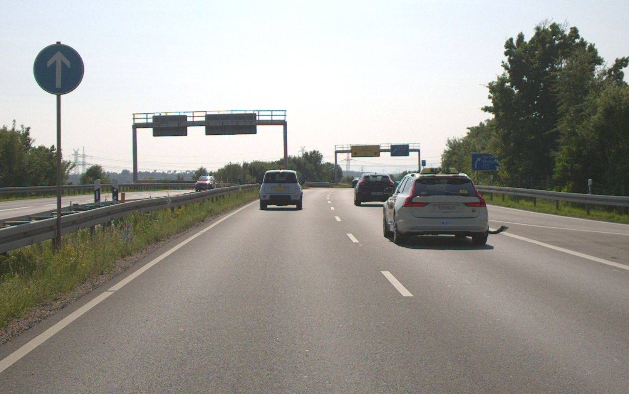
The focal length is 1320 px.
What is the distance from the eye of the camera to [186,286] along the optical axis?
16576 millimetres

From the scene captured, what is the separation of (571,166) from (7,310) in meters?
45.6

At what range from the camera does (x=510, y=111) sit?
228 feet

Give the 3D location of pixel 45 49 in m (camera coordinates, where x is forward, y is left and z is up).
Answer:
(19.61, 4.02, 2.19)

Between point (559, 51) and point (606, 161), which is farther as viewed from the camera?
point (559, 51)

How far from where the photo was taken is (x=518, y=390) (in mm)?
9167

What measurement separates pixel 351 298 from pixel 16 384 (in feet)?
22.2

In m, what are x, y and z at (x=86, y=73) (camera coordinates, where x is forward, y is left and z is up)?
(19.90, 3.45, 1.85)

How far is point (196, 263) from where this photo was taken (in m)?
20.6

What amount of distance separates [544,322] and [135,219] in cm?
1547

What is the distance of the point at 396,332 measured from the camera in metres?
12.3

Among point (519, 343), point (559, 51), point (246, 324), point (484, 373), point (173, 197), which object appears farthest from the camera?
point (559, 51)

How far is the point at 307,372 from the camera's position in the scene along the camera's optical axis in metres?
9.80

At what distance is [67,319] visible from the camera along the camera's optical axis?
12968mm

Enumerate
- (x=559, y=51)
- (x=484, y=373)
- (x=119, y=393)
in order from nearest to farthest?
1. (x=119, y=393)
2. (x=484, y=373)
3. (x=559, y=51)

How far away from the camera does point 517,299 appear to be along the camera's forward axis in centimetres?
1542

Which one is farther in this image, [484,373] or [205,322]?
[205,322]

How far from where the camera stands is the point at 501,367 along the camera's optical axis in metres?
10.2

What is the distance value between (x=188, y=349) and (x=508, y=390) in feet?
9.97

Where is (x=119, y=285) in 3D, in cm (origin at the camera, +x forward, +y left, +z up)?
(1662, 245, -111)

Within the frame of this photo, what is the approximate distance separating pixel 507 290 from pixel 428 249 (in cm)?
832

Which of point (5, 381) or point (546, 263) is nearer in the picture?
point (5, 381)

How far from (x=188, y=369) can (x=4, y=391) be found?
1.53 meters
